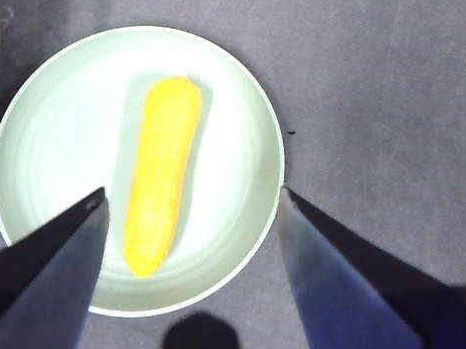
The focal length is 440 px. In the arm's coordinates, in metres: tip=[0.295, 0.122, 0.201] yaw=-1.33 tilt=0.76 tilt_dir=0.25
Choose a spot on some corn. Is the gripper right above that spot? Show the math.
Corn: pixel (173, 101)
Where the gripper would land: (191, 251)
Error right in the picture ≈ -0.013 m
Error up in the picture ≈ 0.093 m
Picture right, in the arm's axes = (cos(yaw), sin(yaw)) = (cos(-1.33), sin(-1.33)) = (0.238, -0.971)
Picture up, in the arm's axes = (-sin(yaw), cos(yaw)) = (0.971, 0.238)
Move = error right × picture right + error up × picture up = -0.013 × (0.238, -0.971) + 0.093 × (0.971, 0.238) = (0.087, 0.035) m
Goal = tip + move = (0.295, 0.122) + (0.087, 0.035) = (0.382, 0.157) m
Distance to move = √(0.087² + 0.035²) = 0.094 m
Lined up (within 0.02 m)? 0.094 ≥ 0.02, so no
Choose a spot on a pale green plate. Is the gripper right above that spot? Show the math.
Pale green plate: pixel (65, 142)
Where the gripper would land: (191, 251)
Error right in the picture ≈ -0.093 m
Error up in the picture ≈ 0.074 m
Picture right, in the arm's axes = (cos(yaw), sin(yaw)) = (cos(-1.33), sin(-1.33)) = (0.238, -0.971)
Picture up, in the arm's axes = (-sin(yaw), cos(yaw)) = (0.971, 0.238)
Move = error right × picture right + error up × picture up = -0.093 × (0.238, -0.971) + 0.074 × (0.971, 0.238) = (0.050, 0.108) m
Goal = tip + move = (0.295, 0.122) + (0.050, 0.108) = (0.345, 0.230) m
Distance to move = √(0.050² + 0.108²) = 0.119 m
Lined up (within 0.02 m)? 0.119 ≥ 0.02, so no
